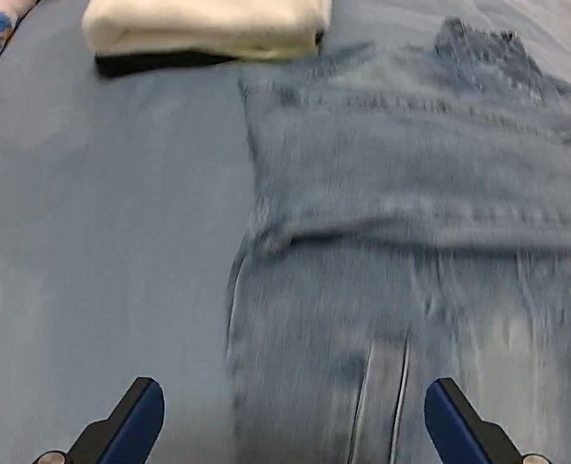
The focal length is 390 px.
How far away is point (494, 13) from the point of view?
52.6 centimetres

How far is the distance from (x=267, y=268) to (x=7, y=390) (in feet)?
0.686

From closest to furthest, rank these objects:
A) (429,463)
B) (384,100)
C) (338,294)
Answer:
(429,463) → (338,294) → (384,100)

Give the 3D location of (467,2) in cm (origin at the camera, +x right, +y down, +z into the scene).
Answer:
(30.7, -40.8, 53.5)

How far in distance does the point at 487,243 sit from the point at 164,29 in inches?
14.94

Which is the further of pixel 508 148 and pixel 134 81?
pixel 134 81

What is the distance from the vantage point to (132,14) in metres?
0.349

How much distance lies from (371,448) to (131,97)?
1.300 ft

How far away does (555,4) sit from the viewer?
1.978 feet

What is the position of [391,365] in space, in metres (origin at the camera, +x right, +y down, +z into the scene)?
(0.064, 0.079, 0.217)

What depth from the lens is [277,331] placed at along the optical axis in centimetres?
23.0

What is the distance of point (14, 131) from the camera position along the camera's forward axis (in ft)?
1.199

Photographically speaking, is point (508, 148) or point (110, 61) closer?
point (508, 148)

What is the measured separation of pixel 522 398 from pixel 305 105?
12.11 inches

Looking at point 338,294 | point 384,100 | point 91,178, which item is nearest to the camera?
point 338,294

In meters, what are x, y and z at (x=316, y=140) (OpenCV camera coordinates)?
(0.027, -0.079, 0.330)

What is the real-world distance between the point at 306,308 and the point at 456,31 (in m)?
0.424

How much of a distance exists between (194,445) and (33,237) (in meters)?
0.219

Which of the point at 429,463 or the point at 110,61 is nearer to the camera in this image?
the point at 429,463

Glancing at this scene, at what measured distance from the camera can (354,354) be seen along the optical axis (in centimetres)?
22.1

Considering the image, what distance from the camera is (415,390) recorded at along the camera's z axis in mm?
208

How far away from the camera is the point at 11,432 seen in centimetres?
18.8

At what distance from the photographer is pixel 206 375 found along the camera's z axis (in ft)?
0.715
